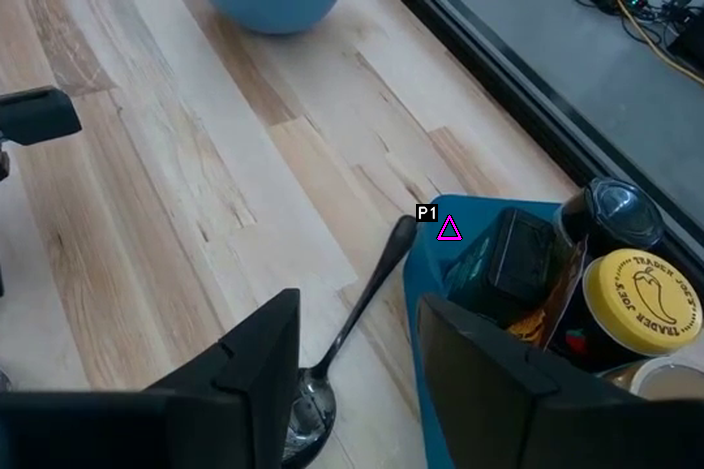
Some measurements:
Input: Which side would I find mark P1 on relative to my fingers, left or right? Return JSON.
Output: {"answer": "right"}
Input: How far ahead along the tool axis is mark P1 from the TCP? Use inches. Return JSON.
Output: {"answer_in": 6.4}
